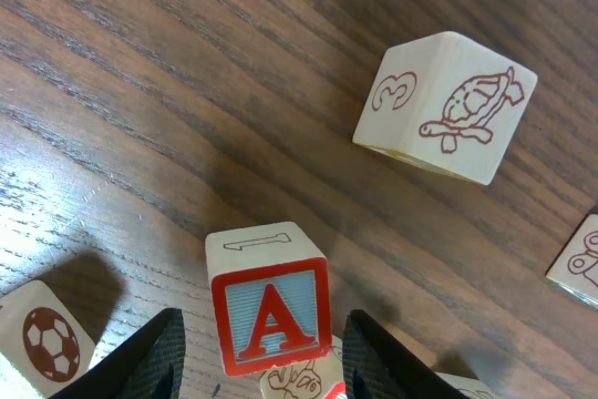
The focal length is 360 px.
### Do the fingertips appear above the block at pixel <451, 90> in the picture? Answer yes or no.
no

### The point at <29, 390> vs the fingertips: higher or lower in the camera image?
lower

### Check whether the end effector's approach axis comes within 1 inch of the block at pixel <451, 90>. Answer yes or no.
no

